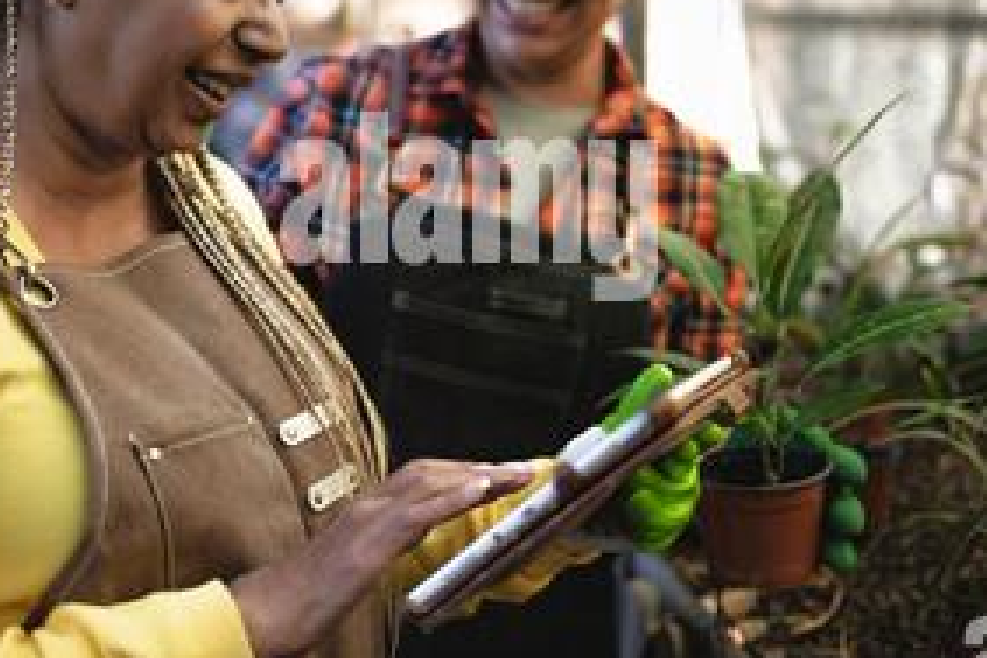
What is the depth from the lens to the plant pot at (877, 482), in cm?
201.2
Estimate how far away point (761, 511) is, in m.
1.629
